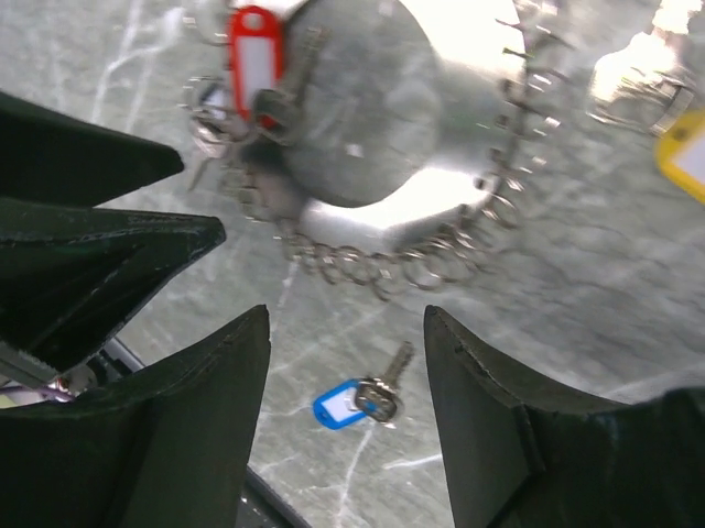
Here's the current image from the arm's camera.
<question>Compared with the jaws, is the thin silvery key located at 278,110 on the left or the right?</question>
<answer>Left</answer>
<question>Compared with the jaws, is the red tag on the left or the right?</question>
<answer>Left</answer>
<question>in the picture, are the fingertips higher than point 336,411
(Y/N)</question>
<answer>Y</answer>
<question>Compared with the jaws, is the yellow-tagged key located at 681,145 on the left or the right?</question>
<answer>Right</answer>
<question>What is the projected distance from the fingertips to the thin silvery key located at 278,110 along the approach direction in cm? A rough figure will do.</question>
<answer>Approx. 9cm</answer>
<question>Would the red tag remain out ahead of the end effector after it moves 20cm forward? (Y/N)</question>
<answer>N</answer>
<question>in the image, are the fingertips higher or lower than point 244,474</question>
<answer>Higher</answer>
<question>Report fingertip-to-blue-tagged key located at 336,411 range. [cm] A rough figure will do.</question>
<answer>Approx. 12cm</answer>
